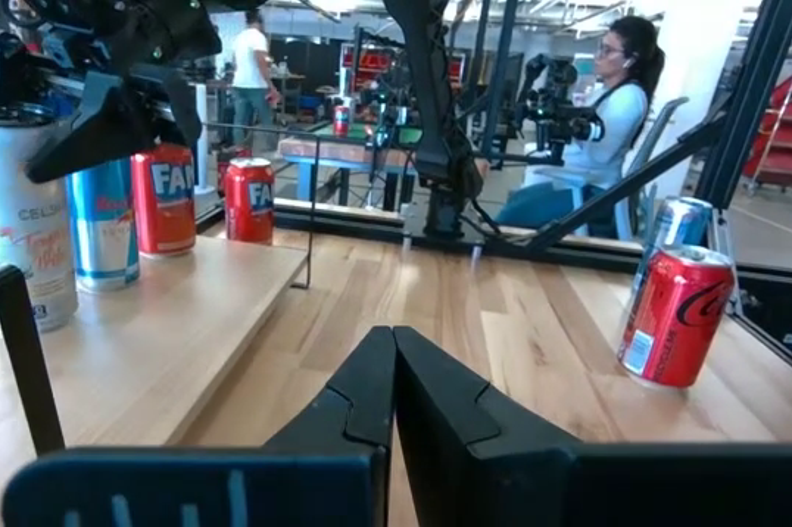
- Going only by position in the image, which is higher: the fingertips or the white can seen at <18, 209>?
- The white can seen at <18, 209>
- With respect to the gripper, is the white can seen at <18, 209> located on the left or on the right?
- Left
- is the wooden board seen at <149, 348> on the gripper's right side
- No
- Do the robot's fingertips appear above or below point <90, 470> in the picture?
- Above
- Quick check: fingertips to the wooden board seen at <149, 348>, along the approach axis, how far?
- 8.2 in
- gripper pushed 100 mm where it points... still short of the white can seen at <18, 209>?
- Yes
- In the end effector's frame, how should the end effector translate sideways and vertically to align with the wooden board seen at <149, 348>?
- Left by 6.2 in / down by 4.7 in
